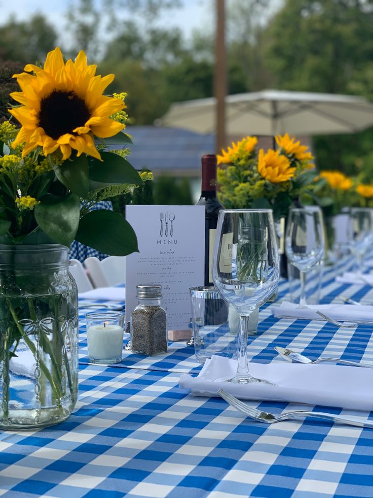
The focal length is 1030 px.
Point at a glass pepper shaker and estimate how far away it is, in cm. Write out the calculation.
Pixel: (148, 322)
Edges: (148, 285), (148, 355)
Apparent size = 355 − 285 = 70 px
Physical size ≈ 10.3 cm
Distance = focal length × physical size / apparent size = 1030 × 10.3 / 70 = 151.6 cm
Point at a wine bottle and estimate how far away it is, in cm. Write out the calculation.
Pixel: (210, 210)
Edges: (209, 285), (210, 154)
Apparent size = √((210 − 209)² + (285 − 154)²) = 131 px
Physical size ≈ 21.6 cm
Distance = focal length × physical size / apparent size = 1030 × 21.6 / 131 = 169.8 cm
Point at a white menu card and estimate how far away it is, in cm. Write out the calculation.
Pixel: (166, 257)
Edges: (167, 206), (167, 328)
Apparent size = 328 − 206 = 122 px
Physical size ≈ 18.8 cm
Distance = focal length × physical size / apparent size = 1030 × 18.8 / 122 = 158.7 cm
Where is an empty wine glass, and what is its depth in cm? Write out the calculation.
Pixel: (246, 268)
Edges: (244, 383), (246, 209)
Apparent size = √((246 − 244)² + (383 − 209)²) = 174 px
Physical size ≈ 21.7 cm
Distance = focal length × physical size / apparent size = 1030 × 21.7 / 174 = 128.5 cm
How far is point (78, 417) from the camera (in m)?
1.248
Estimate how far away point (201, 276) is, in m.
1.626
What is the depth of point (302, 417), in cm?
124.8
